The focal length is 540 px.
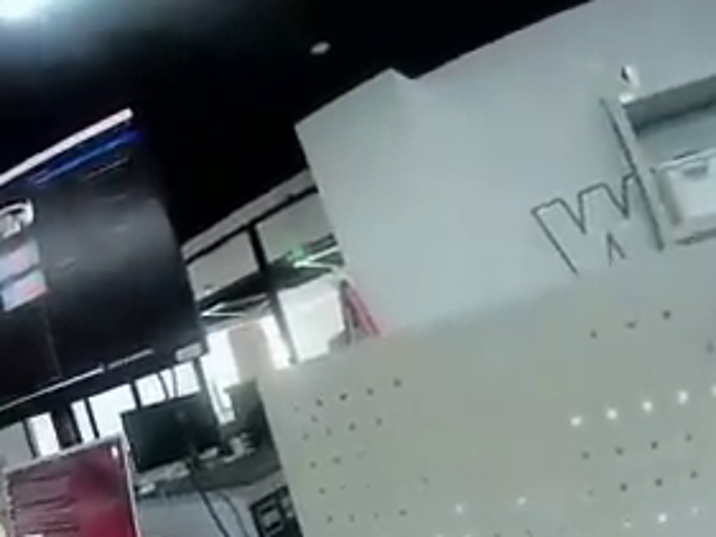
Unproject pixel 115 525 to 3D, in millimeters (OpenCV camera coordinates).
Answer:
(-321, 340, 608)

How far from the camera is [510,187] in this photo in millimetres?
2786

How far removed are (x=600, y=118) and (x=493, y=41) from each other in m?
0.719

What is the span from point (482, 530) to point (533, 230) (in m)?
2.547

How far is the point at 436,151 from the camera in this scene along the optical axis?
2914 millimetres

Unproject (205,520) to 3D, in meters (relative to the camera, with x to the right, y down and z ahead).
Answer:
(-0.690, 1.159, 2.219)

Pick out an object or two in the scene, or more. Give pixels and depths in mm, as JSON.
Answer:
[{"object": "dark screen", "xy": [26, 309], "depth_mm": 612}]

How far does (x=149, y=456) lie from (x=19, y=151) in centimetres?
186.0

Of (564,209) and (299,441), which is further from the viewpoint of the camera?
(564,209)

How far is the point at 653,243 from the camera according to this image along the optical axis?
95.44 inches

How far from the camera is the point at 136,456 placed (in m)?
2.662

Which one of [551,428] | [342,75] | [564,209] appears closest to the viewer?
[551,428]

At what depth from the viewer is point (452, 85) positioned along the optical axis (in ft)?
9.585

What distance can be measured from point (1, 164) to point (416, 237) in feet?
7.414

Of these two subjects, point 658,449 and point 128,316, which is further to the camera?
point 128,316

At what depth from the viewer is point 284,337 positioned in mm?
4178

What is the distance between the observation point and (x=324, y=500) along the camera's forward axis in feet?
1.439

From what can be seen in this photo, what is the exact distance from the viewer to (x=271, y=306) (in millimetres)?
4272
